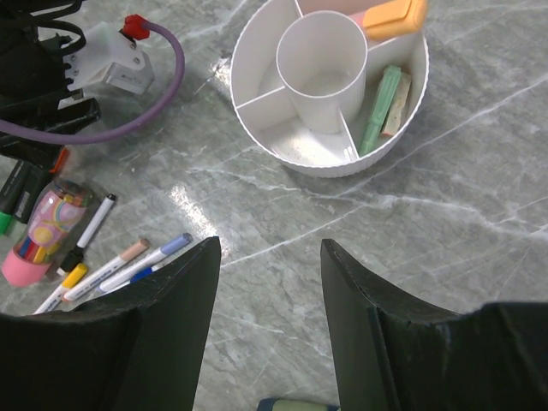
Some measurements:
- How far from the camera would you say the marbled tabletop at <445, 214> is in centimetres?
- Approximately 31.7 cm
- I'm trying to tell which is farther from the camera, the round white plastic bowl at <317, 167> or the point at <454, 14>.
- The point at <454, 14>
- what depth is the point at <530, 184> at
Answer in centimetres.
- Approximately 30.3 cm
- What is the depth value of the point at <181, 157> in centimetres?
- Approximately 37.7 cm
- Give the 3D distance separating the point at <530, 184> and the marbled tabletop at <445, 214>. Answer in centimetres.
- Approximately 7.8 cm
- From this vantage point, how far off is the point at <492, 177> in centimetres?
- Approximately 31.0 cm
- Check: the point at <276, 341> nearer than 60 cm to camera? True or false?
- True
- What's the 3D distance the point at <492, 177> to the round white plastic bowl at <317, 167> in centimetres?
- Approximately 18.1 cm
